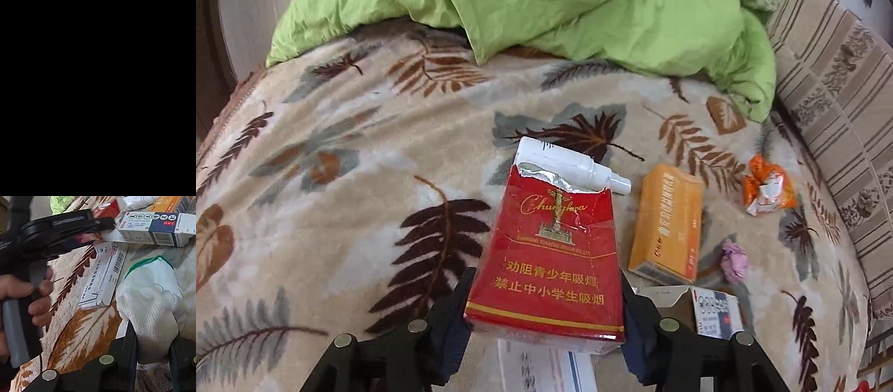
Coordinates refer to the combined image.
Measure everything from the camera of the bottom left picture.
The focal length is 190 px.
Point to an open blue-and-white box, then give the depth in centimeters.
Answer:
(160,229), 18.6 centimeters

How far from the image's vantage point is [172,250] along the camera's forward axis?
0.681ft

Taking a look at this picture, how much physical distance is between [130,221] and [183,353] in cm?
17.2

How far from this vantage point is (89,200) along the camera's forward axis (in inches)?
22.65

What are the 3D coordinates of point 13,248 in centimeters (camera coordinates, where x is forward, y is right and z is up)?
(17.1, -8.7, 4.1)

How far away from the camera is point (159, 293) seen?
0.347 feet

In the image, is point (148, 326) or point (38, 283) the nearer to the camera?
point (148, 326)

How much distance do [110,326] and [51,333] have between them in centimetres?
13.6

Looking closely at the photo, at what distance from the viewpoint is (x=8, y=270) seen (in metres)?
0.18

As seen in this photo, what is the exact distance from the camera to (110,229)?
24.4cm

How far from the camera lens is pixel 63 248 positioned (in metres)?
0.27

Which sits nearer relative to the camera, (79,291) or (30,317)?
(30,317)

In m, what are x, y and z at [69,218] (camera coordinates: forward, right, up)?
(0.192, -0.034, 0.080)

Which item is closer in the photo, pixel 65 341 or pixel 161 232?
pixel 161 232

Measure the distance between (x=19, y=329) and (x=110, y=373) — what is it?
0.14 m

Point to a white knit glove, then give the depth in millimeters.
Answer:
[150,298], 106 millimeters

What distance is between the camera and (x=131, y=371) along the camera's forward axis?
0.08m

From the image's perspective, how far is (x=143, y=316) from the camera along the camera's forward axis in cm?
10.3

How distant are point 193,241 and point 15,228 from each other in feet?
0.65
